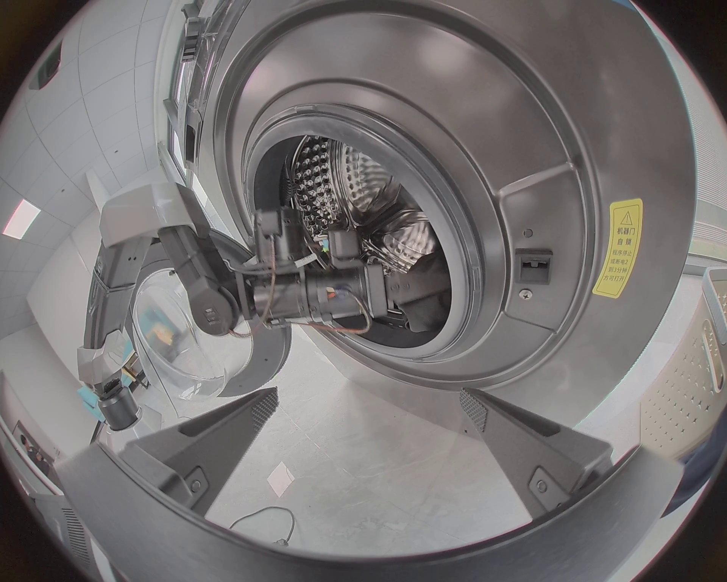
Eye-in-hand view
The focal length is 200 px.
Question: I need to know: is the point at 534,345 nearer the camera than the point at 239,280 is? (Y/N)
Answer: Y

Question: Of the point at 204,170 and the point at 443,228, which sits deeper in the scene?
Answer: The point at 204,170, I'd say.

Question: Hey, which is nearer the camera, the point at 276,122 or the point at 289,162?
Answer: The closer one is the point at 276,122.

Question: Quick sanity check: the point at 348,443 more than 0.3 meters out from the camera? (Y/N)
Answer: Y

